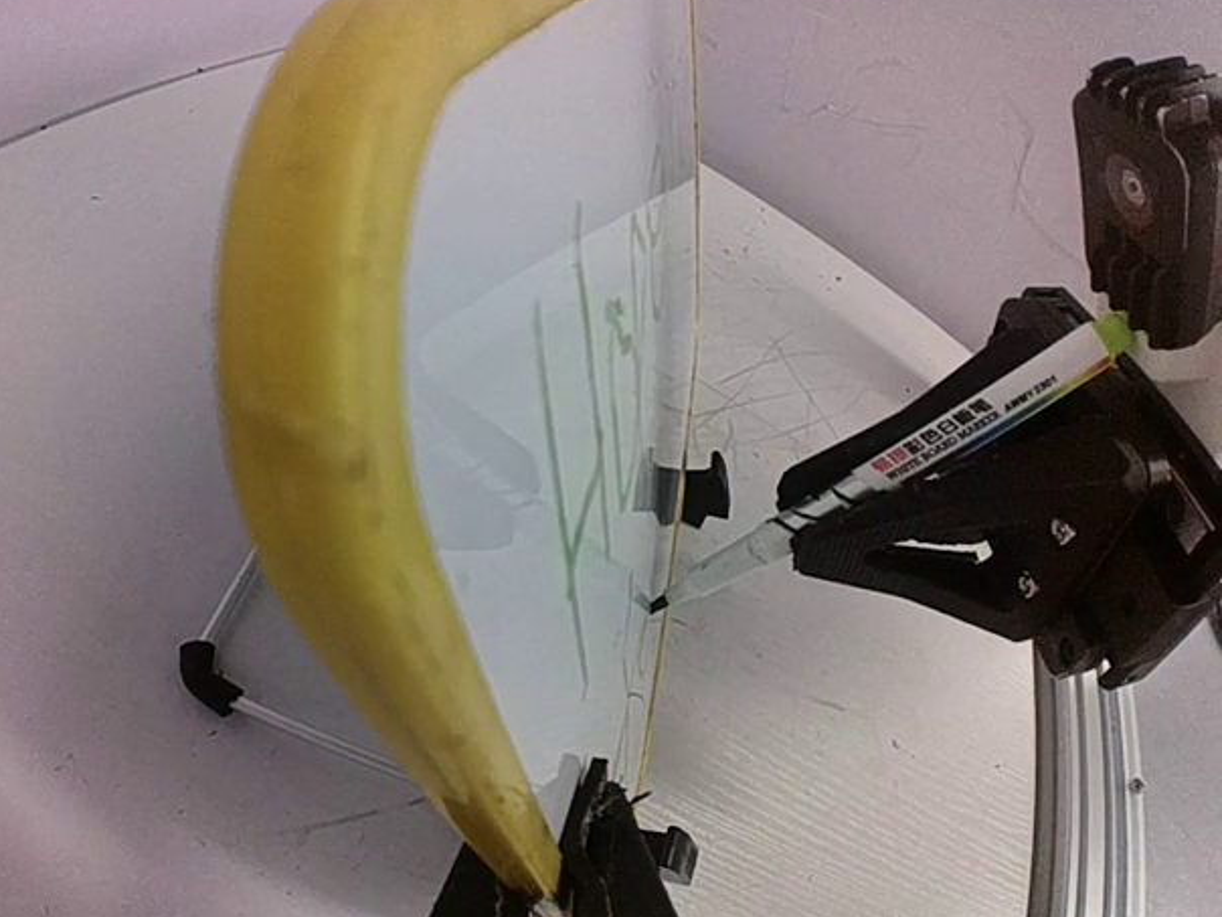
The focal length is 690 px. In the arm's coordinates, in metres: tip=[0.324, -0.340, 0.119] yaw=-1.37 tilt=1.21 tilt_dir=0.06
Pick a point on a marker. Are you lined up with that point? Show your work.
Marker: at (1089, 349)
Where the gripper would land if lowered vertically: (421, 887)
Gap right in the image ~ 0.101 m
Gap up in the image ~ 0.075 m
Image right, in the arm's axes = (cos(yaw), sin(yaw)) = (cos(-1.37), sin(-1.37)) = (0.199, -0.980)
Image up, in the arm's axes = (-sin(yaw), cos(yaw)) = (0.980, 0.199)
Move = gap right * image right + gap up * image up = 0.101 * (0.199, -0.980) + 0.075 * (0.980, 0.199) = (0.094, -0.084) m
Goal = tip + move = (0.324, -0.340) + (0.094, -0.084) = (0.418, -0.424) m
Length of the move = sqrt(0.094**2 + (-0.084)**2) = 0.126 m
Lined up (within 0.02 m)? 0.126 >= 0.02, so no
